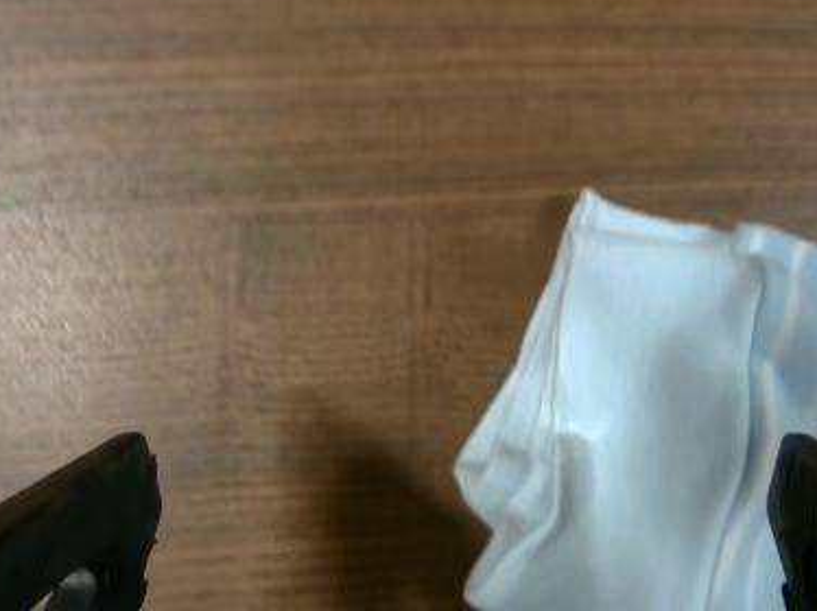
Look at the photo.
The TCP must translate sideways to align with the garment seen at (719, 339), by 0.049m to the right.
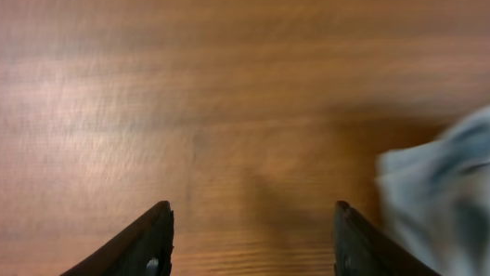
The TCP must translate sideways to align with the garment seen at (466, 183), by 0.115m to the right.
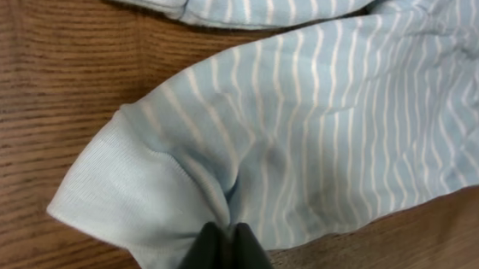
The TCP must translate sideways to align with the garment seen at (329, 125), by 0.049m to the right.
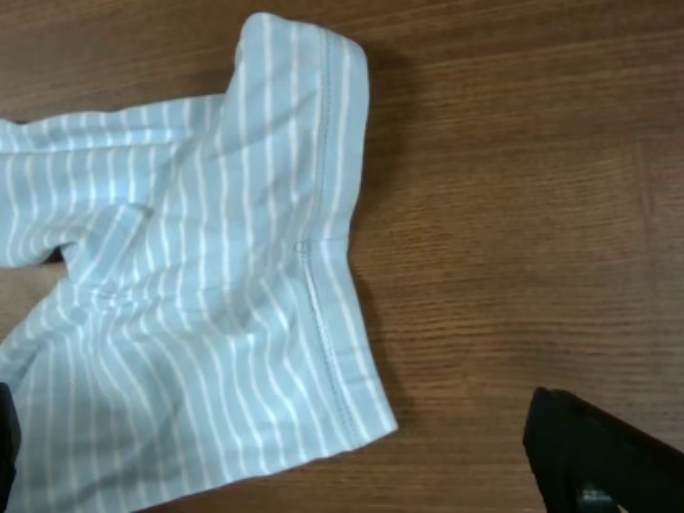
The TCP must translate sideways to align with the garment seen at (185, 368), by 0.047m to the left.
